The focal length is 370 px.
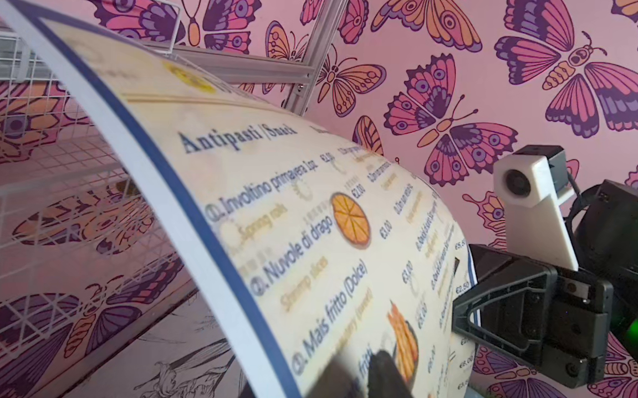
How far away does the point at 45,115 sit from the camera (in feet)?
1.07

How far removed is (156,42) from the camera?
37.6 cm

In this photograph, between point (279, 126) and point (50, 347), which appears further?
point (50, 347)

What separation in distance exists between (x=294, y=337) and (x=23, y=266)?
421mm

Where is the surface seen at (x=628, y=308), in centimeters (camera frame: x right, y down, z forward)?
(25.9, 8.4, 31.5)

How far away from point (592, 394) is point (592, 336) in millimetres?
607

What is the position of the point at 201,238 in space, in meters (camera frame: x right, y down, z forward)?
(-0.022, 0.006, 0.071)

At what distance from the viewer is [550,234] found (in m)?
0.27

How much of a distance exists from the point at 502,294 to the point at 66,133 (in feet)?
1.29

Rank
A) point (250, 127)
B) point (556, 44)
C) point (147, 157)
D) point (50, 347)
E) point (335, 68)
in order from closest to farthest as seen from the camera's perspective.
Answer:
point (147, 157) < point (250, 127) < point (50, 347) < point (556, 44) < point (335, 68)

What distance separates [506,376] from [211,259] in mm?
840

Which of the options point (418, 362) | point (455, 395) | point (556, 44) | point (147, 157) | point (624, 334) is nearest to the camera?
point (147, 157)

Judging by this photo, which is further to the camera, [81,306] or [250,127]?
[81,306]

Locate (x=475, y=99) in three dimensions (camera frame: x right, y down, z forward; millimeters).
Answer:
(283, -171, 655)

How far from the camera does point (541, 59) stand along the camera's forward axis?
0.60 metres

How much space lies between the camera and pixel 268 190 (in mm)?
97

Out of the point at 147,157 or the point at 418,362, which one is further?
the point at 418,362

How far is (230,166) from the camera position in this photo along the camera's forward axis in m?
0.09

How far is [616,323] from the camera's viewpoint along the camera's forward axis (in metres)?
0.32

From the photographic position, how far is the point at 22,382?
46.7cm

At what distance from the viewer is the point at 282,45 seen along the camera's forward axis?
62.1cm

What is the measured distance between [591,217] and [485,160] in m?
0.38

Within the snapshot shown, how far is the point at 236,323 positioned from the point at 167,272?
63.1cm
